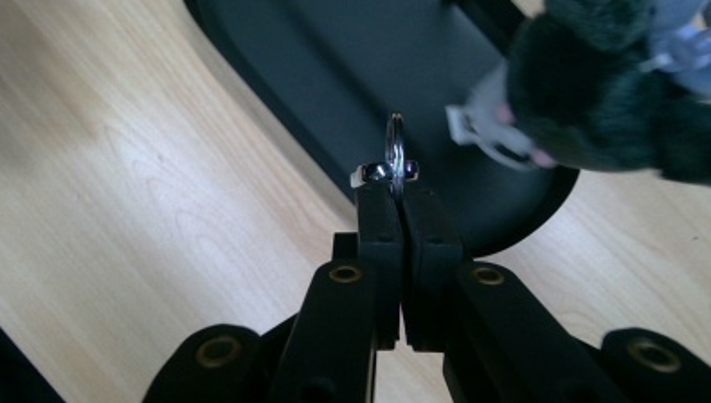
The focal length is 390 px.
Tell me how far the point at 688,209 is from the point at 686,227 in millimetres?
12

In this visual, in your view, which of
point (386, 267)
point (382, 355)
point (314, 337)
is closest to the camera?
point (314, 337)

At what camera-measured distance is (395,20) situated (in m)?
0.26

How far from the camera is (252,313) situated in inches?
10.25

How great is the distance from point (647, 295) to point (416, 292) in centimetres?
26.1

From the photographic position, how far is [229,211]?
0.860ft

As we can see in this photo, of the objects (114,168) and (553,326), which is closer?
(553,326)

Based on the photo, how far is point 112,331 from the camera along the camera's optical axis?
26.0cm

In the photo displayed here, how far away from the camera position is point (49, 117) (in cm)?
26.5

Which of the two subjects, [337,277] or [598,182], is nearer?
[337,277]

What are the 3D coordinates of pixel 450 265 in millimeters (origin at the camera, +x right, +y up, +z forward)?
(19, -13, 78)

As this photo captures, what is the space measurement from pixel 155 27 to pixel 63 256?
0.17 meters

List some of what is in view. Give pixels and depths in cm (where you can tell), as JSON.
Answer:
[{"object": "metal key ring", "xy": [395, 141]}, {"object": "tray floor", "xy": [341, 72], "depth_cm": 26.3}]

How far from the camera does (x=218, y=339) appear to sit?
6.2 centimetres

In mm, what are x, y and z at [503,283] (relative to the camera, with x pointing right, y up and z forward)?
(27, -15, 72)

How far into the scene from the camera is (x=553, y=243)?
26.1cm

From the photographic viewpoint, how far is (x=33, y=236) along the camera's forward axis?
262mm

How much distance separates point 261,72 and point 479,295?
0.776 ft
